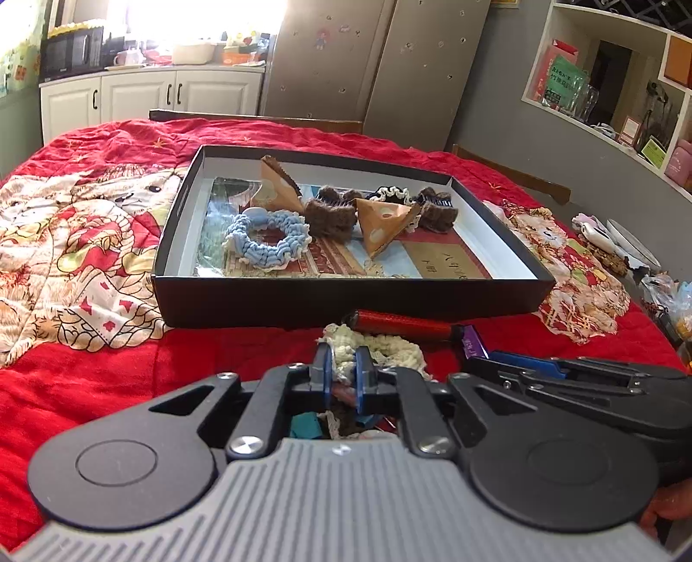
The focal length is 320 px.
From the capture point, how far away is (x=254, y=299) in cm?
17.6

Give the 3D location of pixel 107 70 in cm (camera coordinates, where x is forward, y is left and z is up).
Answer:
(108.5, 124.6, 108.0)

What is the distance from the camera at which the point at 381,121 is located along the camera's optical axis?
1.347 metres

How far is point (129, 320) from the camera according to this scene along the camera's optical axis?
171mm

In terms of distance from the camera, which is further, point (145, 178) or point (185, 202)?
point (145, 178)

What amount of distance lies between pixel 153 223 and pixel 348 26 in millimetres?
1262

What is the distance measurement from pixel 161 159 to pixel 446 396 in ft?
1.358

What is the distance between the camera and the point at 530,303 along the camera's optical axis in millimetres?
258

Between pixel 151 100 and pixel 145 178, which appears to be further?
pixel 151 100

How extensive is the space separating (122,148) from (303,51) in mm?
1040

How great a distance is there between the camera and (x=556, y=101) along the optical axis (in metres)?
0.931

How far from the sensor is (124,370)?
5.63 inches

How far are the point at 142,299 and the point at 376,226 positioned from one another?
18.9 centimetres

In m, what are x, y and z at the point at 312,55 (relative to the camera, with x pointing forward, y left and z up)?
(1.087, 0.126, 0.894)

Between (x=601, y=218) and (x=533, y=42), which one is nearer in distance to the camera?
(x=601, y=218)

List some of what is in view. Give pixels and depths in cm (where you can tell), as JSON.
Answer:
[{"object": "teal clip", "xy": [305, 425]}, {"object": "cream scrunchie", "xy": [381, 346], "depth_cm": 17.5}, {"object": "blue scrunchie", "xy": [268, 238]}, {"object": "black box", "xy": [346, 298], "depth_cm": 19.2}]

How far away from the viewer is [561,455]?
4.7cm

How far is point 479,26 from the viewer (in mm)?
1100
